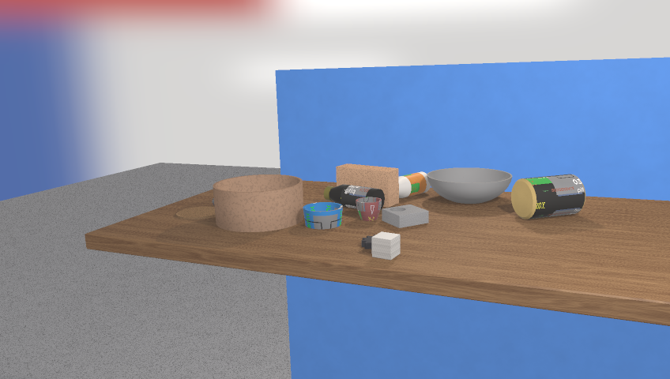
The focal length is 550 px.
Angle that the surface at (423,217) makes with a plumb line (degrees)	0°
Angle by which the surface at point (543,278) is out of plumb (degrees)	90°
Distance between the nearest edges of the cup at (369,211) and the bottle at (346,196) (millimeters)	10 mm
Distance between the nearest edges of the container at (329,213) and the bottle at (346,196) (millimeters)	68 mm
